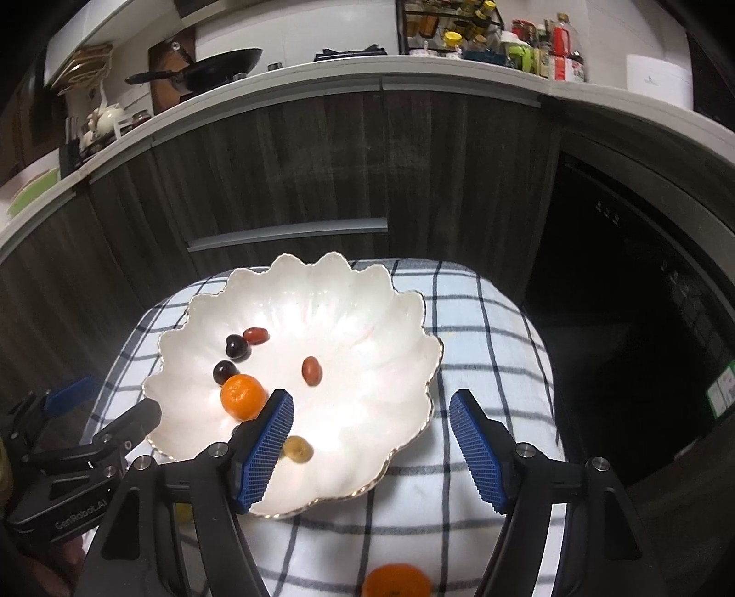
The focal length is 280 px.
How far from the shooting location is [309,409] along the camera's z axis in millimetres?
255

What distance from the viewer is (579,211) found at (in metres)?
0.44

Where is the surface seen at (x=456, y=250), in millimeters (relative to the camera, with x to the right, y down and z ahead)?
(223, -174, 703)

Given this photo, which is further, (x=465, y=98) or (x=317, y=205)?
(x=317, y=205)

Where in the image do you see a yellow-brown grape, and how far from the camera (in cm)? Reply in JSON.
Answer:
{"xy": [299, 449], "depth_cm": 20.7}

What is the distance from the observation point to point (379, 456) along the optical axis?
0.18 meters

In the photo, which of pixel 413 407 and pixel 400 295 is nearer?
pixel 413 407

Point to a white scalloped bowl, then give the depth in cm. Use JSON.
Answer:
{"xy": [368, 298], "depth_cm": 31.1}

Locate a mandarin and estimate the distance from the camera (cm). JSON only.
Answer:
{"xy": [242, 396], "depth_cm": 22.9}

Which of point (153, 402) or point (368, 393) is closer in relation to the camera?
point (153, 402)

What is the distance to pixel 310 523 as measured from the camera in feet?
0.59

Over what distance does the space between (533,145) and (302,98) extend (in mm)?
518

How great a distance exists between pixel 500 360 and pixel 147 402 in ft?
1.02

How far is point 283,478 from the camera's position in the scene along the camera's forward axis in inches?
7.88

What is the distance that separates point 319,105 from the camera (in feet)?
1.50

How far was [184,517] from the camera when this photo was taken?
0.508ft

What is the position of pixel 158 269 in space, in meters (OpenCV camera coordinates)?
(-0.714, -0.157, 0.742)

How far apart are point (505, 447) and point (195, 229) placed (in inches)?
33.03

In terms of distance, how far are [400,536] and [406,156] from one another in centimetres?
63.7

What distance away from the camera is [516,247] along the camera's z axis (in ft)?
2.24
